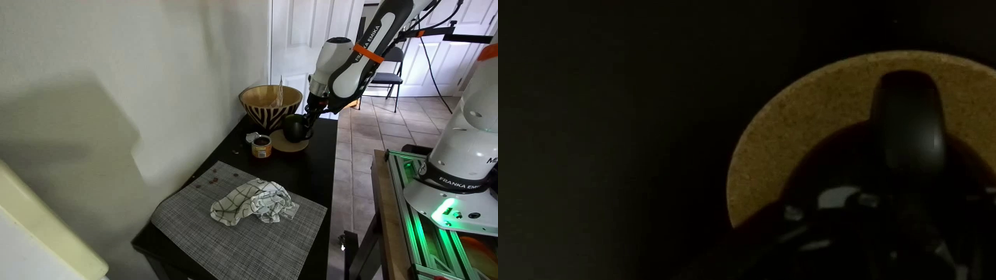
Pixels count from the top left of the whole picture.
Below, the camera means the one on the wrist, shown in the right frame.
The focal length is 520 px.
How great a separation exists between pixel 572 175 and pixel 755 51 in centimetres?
13.1

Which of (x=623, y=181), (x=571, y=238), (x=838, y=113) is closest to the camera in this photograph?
(x=838, y=113)

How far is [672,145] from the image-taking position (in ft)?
0.927

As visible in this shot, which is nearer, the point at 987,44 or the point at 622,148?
the point at 987,44

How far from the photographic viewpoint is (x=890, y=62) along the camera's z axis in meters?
0.189

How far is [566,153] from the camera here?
0.295m

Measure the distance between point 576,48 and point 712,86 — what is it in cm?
6.6

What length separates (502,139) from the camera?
0.297 m

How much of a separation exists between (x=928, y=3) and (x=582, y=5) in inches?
6.09

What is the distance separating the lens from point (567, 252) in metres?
0.341

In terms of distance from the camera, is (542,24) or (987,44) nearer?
(987,44)

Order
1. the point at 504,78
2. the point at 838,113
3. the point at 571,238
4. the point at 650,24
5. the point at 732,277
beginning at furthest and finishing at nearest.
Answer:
1. the point at 571,238
2. the point at 504,78
3. the point at 650,24
4. the point at 838,113
5. the point at 732,277

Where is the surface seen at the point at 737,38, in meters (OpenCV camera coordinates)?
(-0.004, -0.047, 0.242)

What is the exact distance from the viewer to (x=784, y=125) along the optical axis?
216mm

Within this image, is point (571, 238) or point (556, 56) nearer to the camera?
point (556, 56)

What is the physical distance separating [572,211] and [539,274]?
0.064 metres

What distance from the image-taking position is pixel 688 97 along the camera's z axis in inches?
10.39

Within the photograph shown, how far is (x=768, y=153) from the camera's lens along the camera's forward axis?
0.739 feet

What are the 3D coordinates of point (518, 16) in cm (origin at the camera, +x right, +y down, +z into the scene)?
(-10.4, -5.7, 25.3)

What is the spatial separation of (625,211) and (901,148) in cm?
20.9

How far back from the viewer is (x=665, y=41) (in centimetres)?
24.9

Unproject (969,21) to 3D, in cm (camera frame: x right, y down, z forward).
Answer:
(9.8, -5.3, 22.0)

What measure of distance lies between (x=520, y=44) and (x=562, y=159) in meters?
0.068
